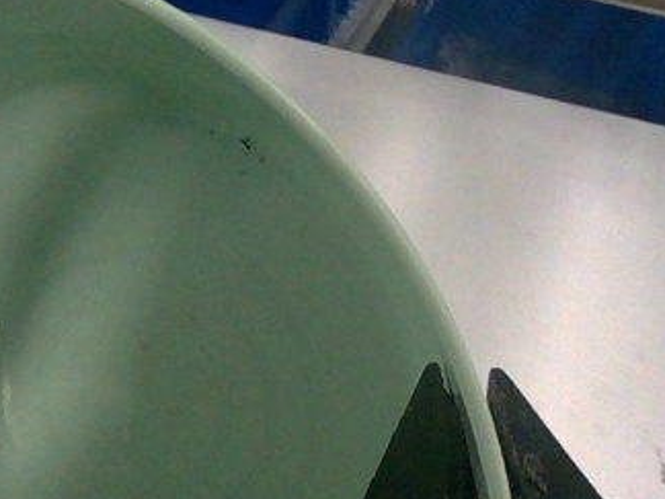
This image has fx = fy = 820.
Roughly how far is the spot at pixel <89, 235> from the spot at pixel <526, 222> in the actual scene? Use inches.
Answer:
15
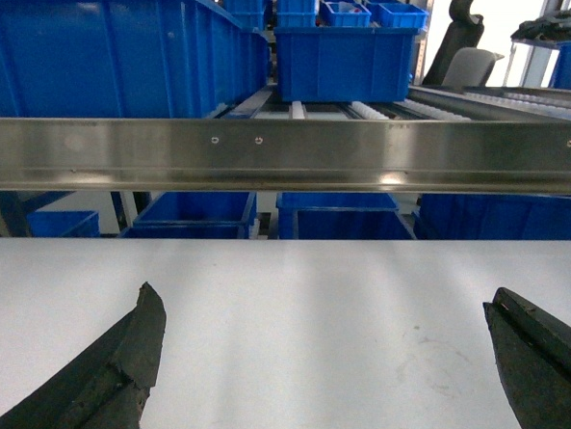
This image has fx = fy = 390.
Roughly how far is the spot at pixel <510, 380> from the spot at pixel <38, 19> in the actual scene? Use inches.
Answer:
23
